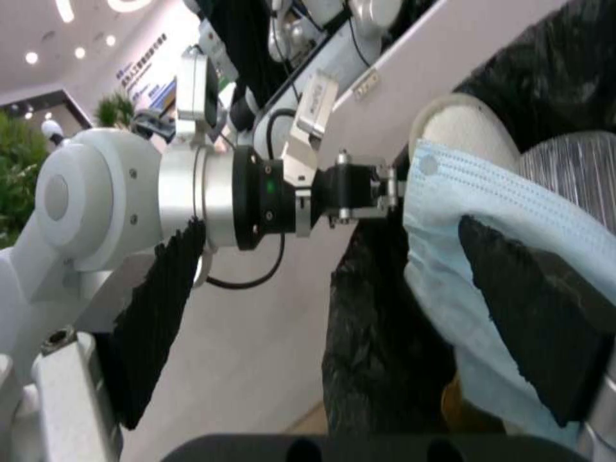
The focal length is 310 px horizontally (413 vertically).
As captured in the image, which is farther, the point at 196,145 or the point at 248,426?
the point at 248,426

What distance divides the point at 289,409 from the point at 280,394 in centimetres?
3.5

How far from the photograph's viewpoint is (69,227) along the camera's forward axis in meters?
0.23

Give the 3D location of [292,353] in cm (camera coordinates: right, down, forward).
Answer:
(-3.1, 18.7, 63.7)

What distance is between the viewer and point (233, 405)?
646 millimetres

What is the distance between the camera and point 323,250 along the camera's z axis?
1.910 ft

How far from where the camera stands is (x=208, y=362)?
2.007 feet

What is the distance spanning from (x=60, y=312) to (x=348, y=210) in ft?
0.85

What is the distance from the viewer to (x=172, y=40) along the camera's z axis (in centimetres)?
494.7

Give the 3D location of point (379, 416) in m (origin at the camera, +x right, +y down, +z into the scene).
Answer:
(0.043, 0.083, 0.185)

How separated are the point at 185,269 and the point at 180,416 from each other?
2.062ft

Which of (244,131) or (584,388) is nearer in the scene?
(584,388)

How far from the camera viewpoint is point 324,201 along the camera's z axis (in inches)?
9.68

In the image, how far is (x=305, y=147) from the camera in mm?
250

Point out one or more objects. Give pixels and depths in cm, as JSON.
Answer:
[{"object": "pale-blue wad", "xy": [462, 212], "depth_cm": 12.2}]

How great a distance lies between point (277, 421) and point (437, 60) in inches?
24.09

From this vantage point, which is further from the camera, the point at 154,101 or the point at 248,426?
the point at 154,101

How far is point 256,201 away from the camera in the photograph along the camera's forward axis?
0.803 feet
